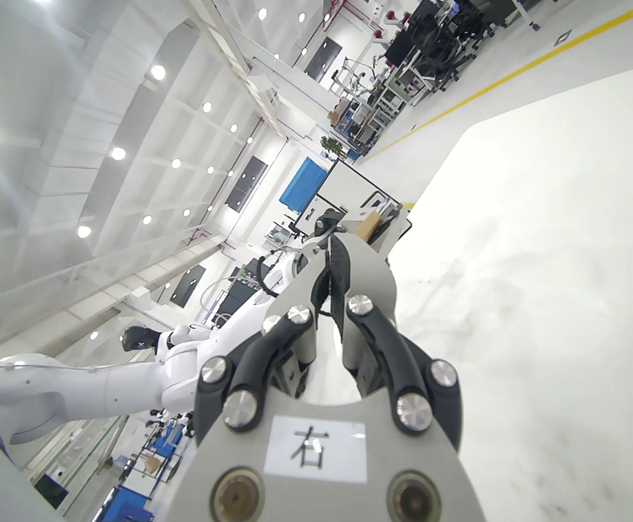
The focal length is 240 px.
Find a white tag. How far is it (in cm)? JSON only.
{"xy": [304, 448], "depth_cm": 5.4}
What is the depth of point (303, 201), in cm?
216.4
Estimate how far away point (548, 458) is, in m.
0.147
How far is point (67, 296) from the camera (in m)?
3.346
